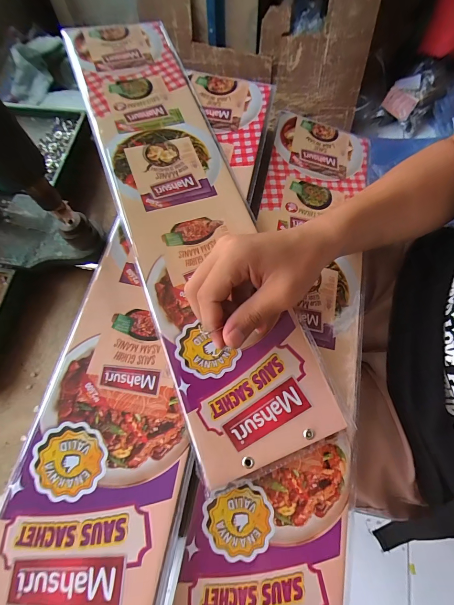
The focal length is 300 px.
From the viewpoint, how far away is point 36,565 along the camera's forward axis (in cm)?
21.3

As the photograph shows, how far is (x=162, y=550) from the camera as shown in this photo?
219 mm

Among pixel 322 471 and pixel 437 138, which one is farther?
pixel 437 138

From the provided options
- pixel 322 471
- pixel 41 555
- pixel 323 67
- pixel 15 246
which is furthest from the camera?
pixel 323 67

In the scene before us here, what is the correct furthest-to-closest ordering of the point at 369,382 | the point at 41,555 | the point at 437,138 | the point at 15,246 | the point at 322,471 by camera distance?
the point at 437,138, the point at 369,382, the point at 15,246, the point at 322,471, the point at 41,555

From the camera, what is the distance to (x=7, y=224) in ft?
1.026

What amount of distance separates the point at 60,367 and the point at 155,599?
0.185 metres

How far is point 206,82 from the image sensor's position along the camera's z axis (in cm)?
40.4

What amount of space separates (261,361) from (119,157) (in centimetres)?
26.9

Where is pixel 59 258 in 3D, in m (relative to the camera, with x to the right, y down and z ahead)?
(-0.170, -0.044, 0.308)

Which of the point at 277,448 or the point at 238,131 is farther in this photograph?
the point at 238,131

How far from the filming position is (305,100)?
123.3cm

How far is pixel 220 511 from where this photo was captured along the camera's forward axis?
24.0cm

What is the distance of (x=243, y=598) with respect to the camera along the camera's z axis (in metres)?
0.225

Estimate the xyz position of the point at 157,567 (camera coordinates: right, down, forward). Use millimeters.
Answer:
(-49, 187, 215)

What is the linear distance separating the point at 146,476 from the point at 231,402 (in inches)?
3.36

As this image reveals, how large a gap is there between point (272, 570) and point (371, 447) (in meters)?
0.161

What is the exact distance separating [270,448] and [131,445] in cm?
11.3

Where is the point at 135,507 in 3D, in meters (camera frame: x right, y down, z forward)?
(-0.069, 0.154, 0.228)

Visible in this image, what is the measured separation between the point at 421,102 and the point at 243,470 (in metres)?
1.637

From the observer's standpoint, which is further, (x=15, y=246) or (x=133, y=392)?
(x=15, y=246)

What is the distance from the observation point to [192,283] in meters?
0.251

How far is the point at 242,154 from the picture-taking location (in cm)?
36.2
